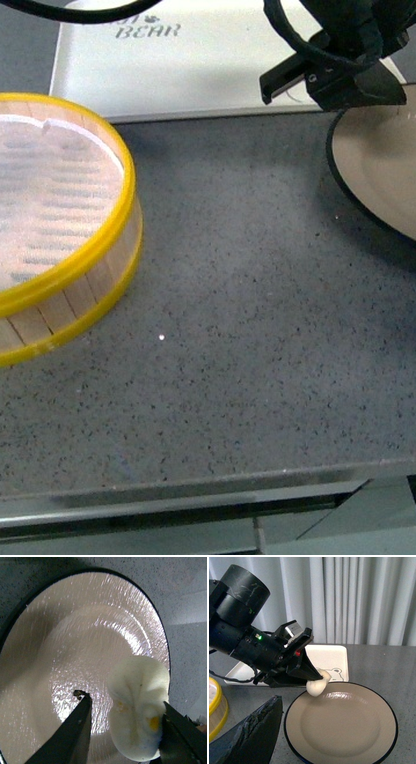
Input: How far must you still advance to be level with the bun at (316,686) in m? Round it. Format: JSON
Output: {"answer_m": 0.20}
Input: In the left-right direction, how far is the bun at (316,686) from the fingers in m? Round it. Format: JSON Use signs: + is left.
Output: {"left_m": 0.05}
